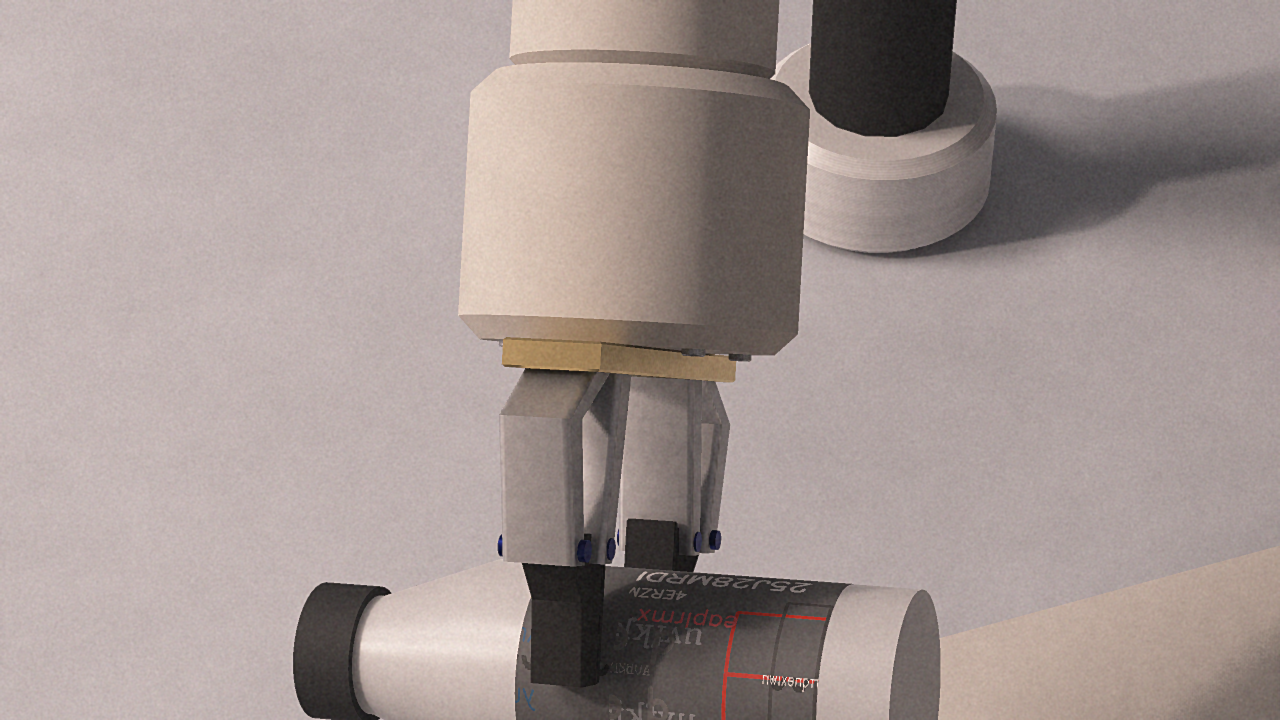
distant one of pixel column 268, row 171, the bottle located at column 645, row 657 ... Pixel column 268, row 171
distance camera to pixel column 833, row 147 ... 894 mm
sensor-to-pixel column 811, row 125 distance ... 902 mm
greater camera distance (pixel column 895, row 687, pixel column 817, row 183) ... Pixel column 817, row 183
